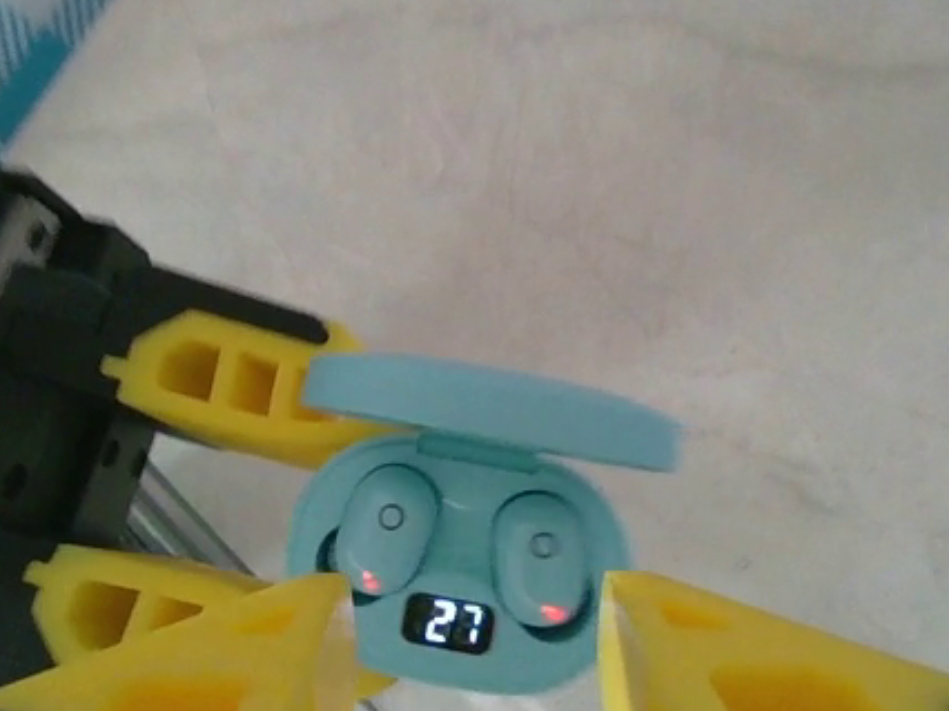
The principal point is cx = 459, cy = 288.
What are the coordinates, in millimetres, of the earbud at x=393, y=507 in a camera-centered frame with axes x right, y down, z forward? -11, 37, 147
Output the position of the lid relative to the camera: x, y, z in millimetres, axes x right, y down, z forward. 5, 16, 120
